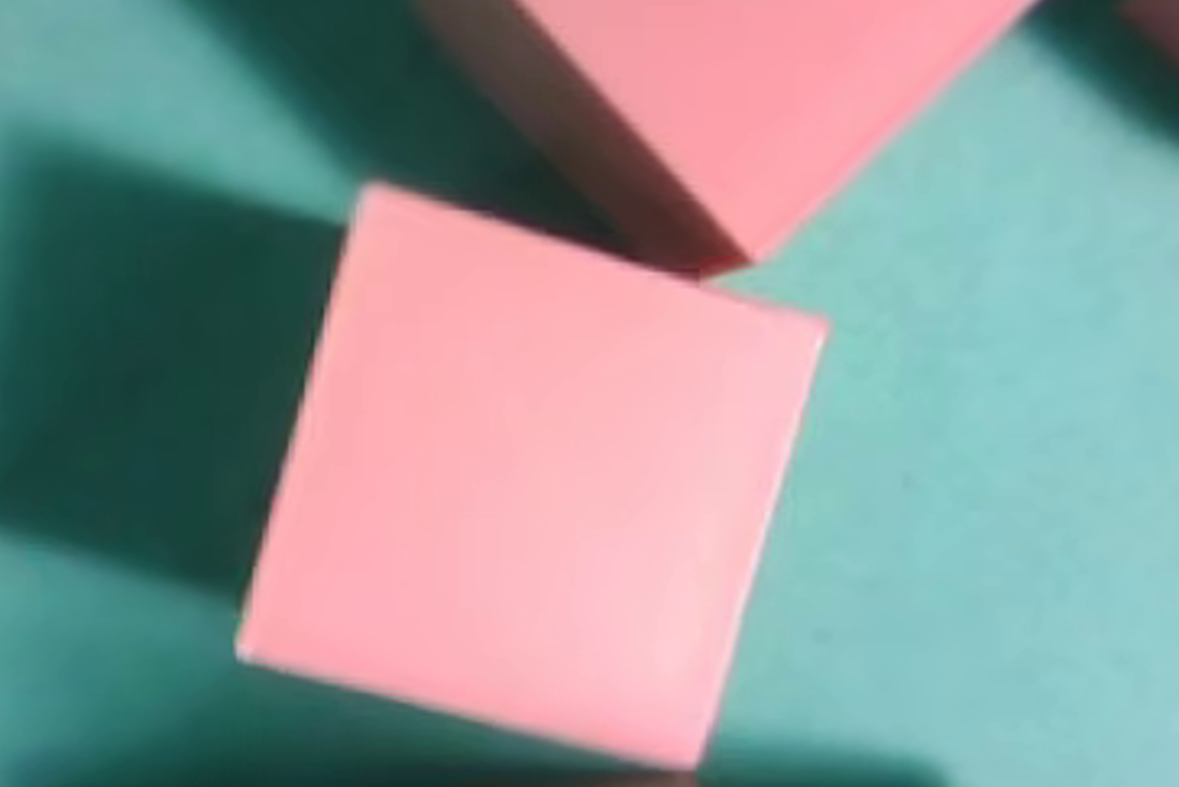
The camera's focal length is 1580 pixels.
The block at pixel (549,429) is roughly 0.029 m across.
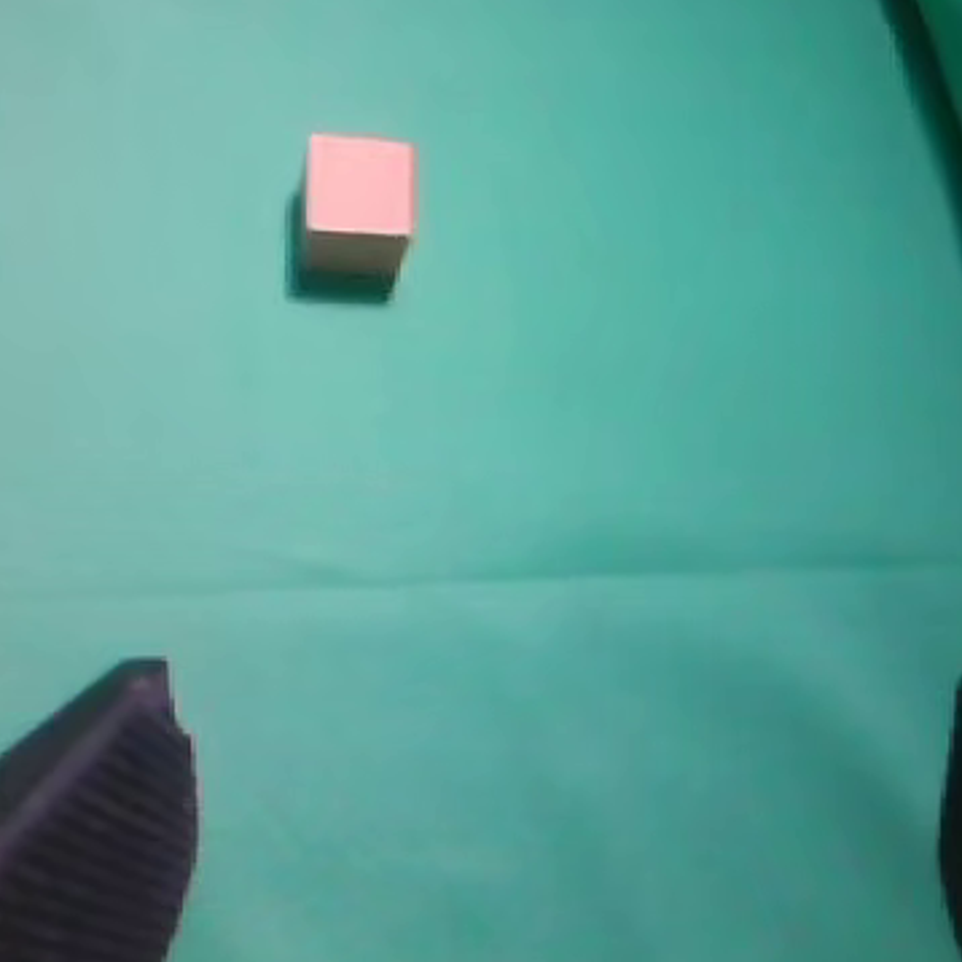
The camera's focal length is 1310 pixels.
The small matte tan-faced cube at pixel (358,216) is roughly 0.031 m across.
